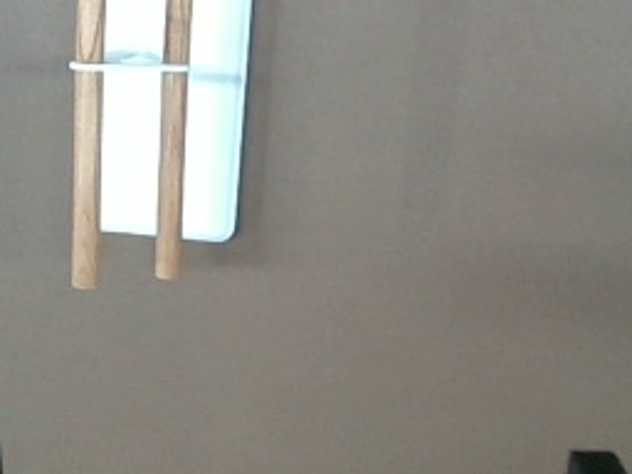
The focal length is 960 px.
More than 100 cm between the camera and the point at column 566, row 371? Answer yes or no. no
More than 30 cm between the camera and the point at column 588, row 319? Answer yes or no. yes
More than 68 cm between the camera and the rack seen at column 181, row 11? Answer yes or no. no
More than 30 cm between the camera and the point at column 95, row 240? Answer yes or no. yes
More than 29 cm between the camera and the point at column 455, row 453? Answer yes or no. yes
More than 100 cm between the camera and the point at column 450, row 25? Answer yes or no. no
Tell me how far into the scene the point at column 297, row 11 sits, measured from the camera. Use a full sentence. Measured from the camera, the point at column 297, row 11 is 60.8 cm away.
